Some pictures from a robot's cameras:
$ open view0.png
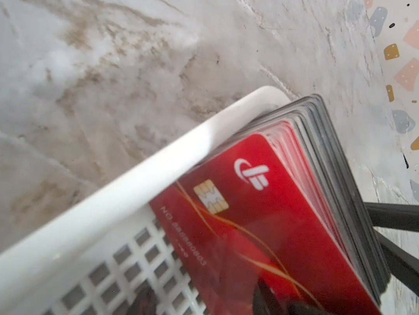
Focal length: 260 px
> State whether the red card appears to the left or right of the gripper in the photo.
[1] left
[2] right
[2] right
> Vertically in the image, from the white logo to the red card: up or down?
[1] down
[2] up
[1] down
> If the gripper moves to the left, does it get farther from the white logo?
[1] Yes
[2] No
[1] Yes
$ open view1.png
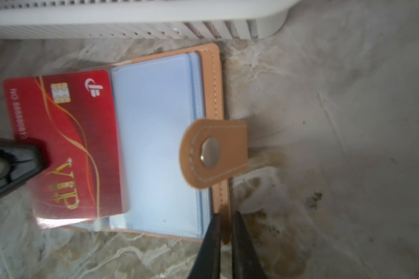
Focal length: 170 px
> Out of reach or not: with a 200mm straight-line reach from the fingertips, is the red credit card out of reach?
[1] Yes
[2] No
[2] No
